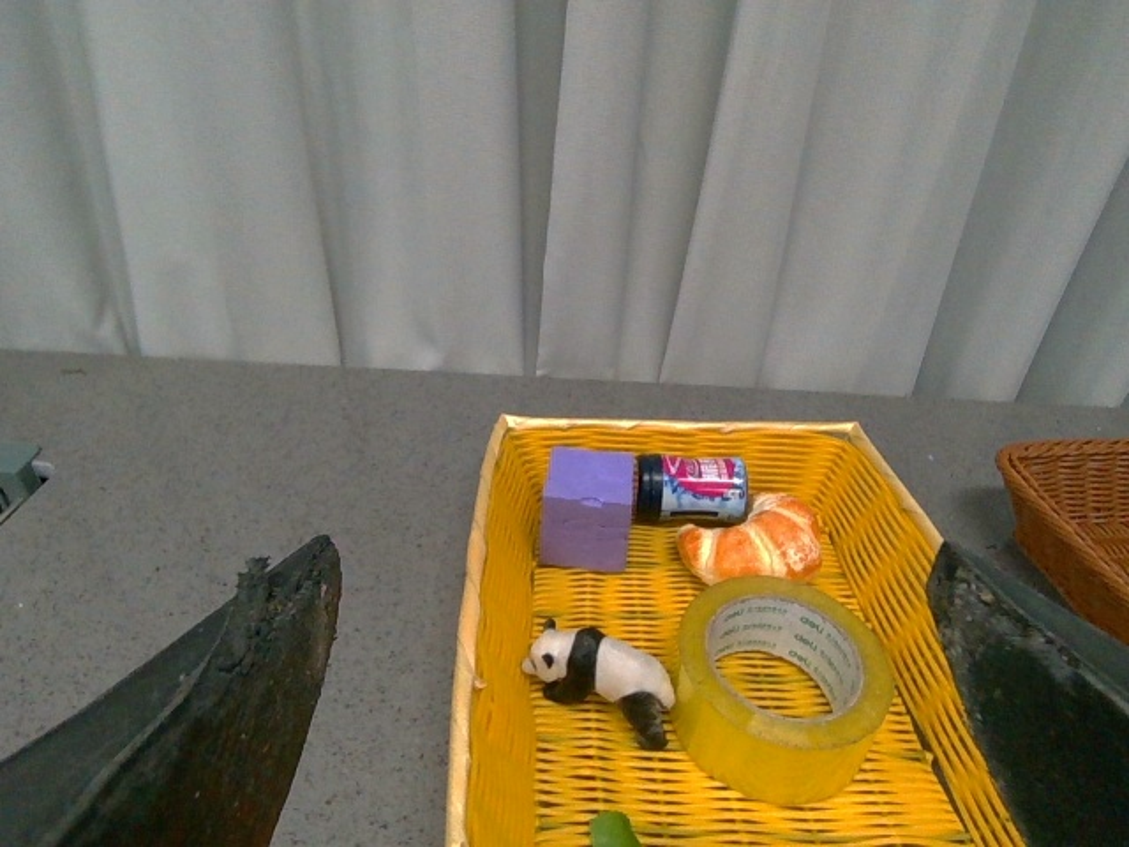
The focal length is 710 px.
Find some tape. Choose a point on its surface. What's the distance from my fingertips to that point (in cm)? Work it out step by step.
Where the fingertips would meet: at (635, 562), depth ≈ 10.2 cm
Tape: at (766, 736), depth ≈ 32.7 cm
Ahead = object depth − fingertip depth = 32.7 − 10.2 = 22.5 cm
Right of the fingertips ≈ 8.4 cm
Down from the fingertips ≈ 12.3 cm
Straight-line distance = √(ahead² + right² + down²) = √(22.5² + 8.4² + 12.3²) = 27.0 cm
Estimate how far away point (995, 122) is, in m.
0.58
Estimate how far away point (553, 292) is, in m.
0.64
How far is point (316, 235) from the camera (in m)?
0.64
